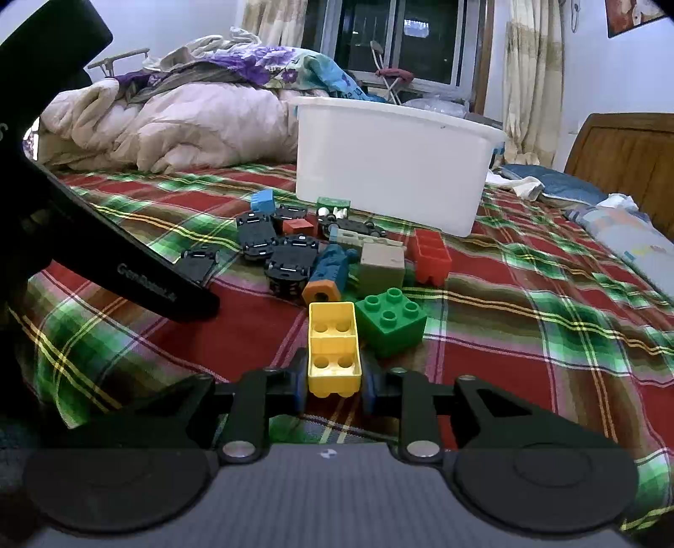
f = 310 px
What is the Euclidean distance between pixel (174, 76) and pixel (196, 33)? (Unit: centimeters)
approx. 183.7 cm

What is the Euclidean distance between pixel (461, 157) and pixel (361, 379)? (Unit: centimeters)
approx. 30.4 cm

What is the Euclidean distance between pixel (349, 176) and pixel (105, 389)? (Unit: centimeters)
approx. 34.3 cm

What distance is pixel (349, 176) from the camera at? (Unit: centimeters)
approx. 37.6 cm

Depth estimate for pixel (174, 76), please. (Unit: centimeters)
approx. 52.4 cm

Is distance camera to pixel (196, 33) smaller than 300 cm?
yes

